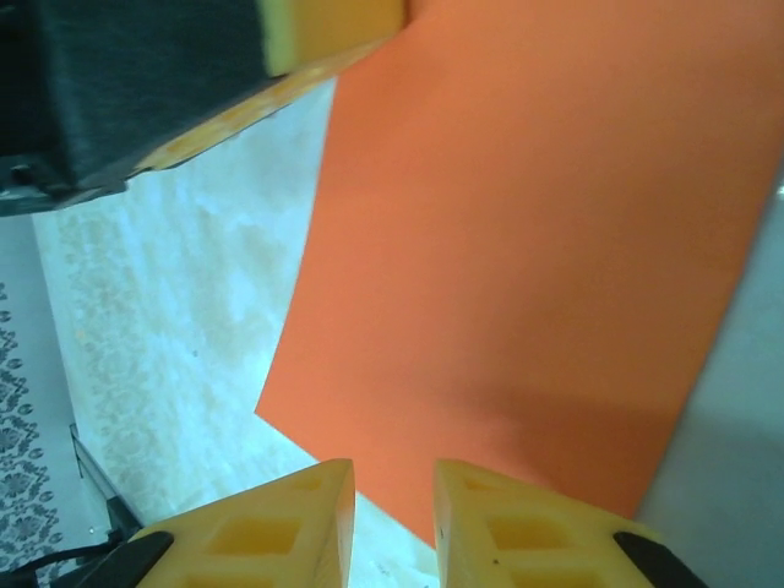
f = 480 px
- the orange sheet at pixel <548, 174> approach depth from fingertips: 2 cm
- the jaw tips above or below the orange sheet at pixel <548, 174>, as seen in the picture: Below
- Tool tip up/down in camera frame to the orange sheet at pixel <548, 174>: Up
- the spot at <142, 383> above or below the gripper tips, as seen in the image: Above
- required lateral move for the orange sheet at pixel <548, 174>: Right
